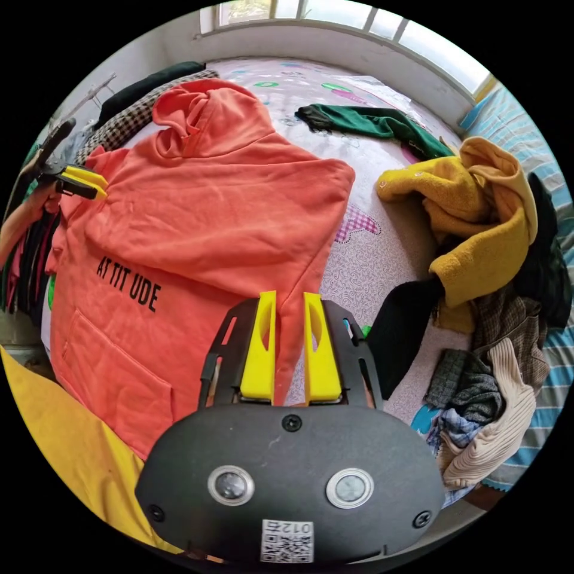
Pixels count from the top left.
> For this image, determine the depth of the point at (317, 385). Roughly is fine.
0.06 m
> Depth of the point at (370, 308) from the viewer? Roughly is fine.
0.21 m
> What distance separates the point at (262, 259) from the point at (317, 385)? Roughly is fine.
0.14 m
